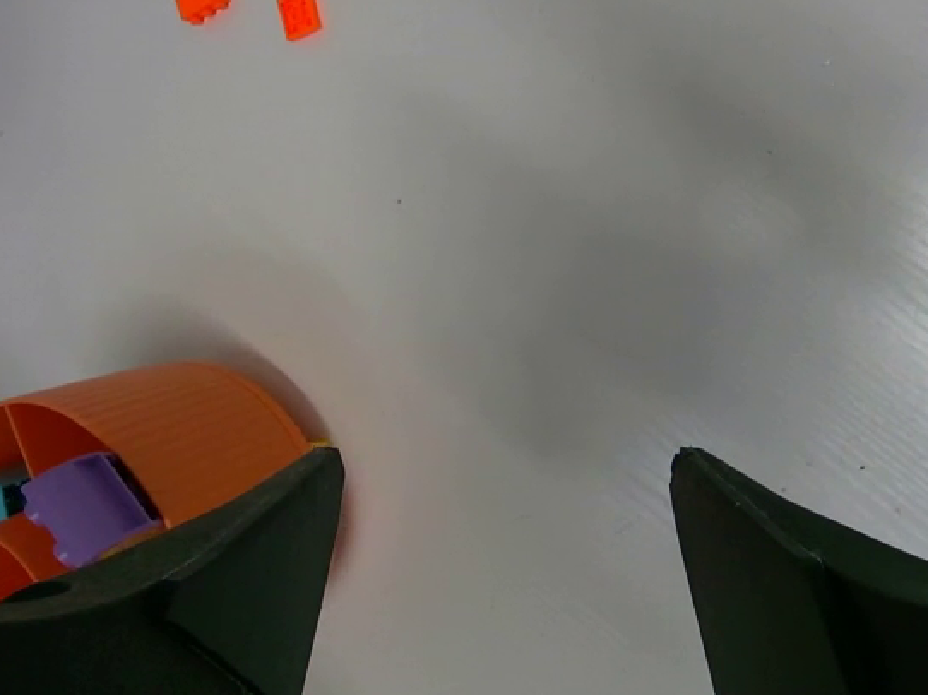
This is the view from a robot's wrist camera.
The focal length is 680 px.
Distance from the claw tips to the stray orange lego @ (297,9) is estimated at 9 in.
